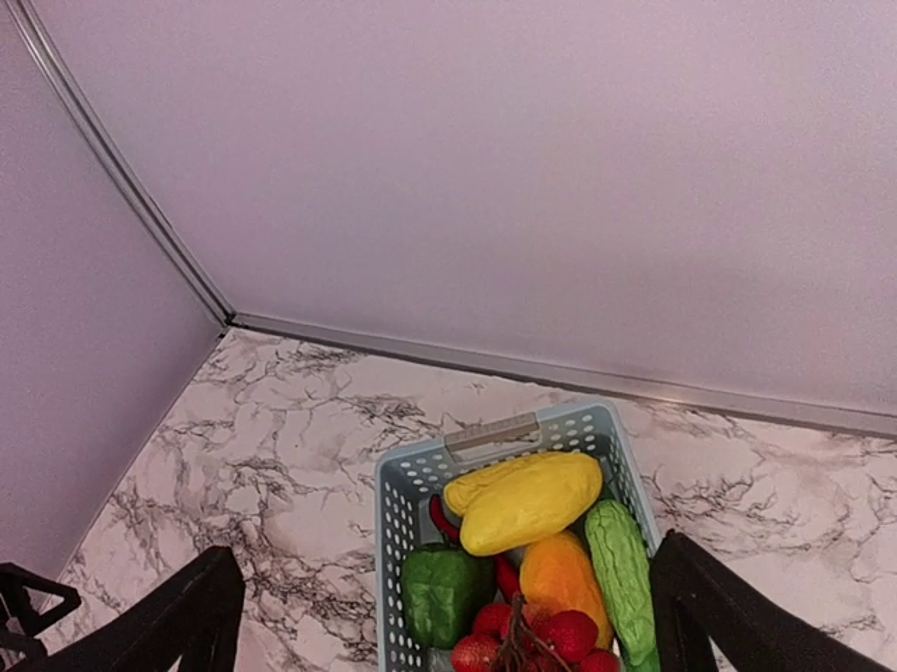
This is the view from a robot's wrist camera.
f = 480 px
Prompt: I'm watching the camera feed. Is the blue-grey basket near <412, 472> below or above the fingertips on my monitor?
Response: above

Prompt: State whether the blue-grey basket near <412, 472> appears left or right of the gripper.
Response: left

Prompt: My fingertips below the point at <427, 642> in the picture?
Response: no

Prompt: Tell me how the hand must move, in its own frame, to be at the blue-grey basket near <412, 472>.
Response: left by 25 mm, then down by 215 mm, then forward by 263 mm

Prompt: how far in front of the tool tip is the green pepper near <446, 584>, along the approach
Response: 146 mm

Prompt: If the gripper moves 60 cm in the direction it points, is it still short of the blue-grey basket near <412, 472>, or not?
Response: no

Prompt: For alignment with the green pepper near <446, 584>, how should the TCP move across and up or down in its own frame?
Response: right by 4 mm, then down by 225 mm

